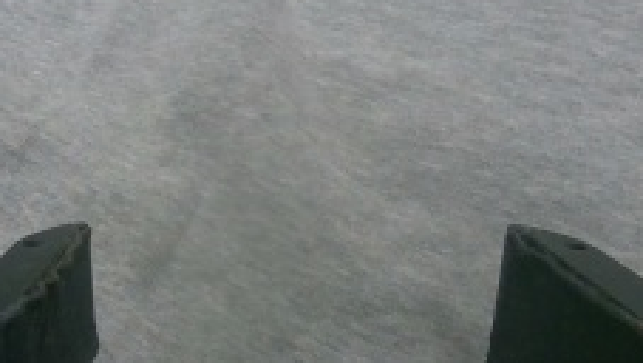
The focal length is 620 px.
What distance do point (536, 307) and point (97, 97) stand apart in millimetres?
114

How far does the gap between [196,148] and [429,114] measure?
0.056 metres

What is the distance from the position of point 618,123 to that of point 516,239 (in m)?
0.074

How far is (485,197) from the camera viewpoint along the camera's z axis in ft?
0.462

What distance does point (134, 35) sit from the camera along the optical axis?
0.164 m

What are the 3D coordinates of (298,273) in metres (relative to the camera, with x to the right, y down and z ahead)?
(-0.005, 0.019, 0.129)

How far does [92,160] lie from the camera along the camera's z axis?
0.142 meters

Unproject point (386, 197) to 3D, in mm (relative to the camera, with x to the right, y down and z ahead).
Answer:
(14, 4, 140)

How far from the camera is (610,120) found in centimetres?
15.3

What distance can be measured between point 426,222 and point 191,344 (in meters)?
0.056

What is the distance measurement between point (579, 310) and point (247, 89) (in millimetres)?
97

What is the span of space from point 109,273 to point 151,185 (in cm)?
2.3

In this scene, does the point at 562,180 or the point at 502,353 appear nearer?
the point at 502,353

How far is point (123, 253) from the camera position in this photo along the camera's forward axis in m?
0.130

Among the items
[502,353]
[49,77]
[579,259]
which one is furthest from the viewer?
[49,77]

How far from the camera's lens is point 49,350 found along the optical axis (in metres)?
0.072

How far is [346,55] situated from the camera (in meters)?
0.162

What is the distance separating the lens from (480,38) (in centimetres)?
16.6

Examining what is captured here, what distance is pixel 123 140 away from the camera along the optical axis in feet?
0.476

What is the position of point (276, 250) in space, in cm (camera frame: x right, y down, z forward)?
(-1.0, 1.5, 13.2)

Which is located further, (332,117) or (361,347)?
(332,117)

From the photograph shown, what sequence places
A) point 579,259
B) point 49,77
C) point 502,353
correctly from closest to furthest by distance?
point 579,259
point 502,353
point 49,77

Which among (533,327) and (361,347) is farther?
(361,347)
